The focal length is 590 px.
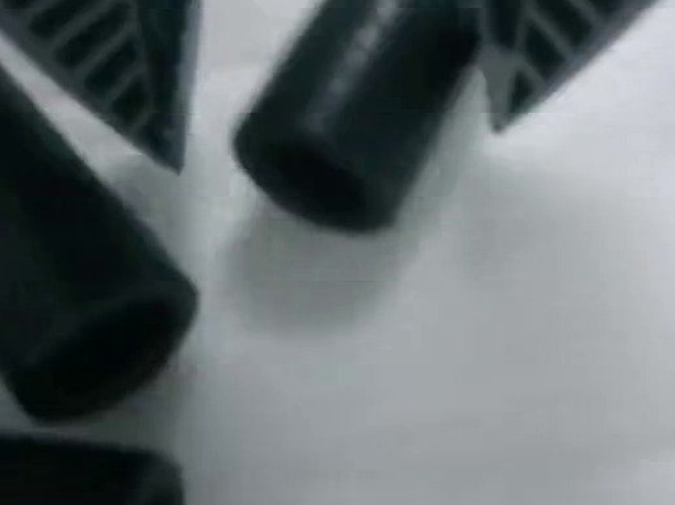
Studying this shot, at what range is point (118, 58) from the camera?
76mm

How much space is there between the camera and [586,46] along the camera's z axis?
0.234 feet

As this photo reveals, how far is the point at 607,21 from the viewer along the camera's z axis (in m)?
0.068

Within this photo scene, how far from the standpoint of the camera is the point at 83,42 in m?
0.071

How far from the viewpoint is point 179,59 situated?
81 mm

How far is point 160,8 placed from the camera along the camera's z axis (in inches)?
2.83

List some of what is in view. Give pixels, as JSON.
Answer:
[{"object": "black sleeve", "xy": [377, 74]}, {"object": "white sheet", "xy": [566, 357]}]

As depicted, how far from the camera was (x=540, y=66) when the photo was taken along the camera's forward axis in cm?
7.8

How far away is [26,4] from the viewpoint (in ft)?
0.204
